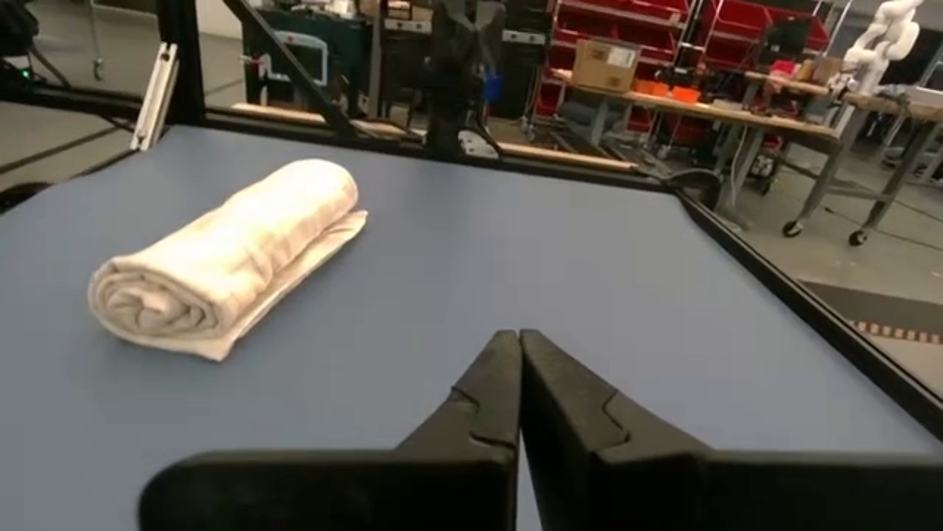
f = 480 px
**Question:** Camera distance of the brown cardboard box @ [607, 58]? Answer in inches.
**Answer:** 98.0 inches

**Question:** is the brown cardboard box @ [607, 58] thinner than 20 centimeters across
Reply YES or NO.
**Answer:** NO

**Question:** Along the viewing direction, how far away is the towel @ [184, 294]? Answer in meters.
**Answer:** 0.262 meters

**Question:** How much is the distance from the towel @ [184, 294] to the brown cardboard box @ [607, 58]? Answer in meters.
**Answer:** 2.630 meters

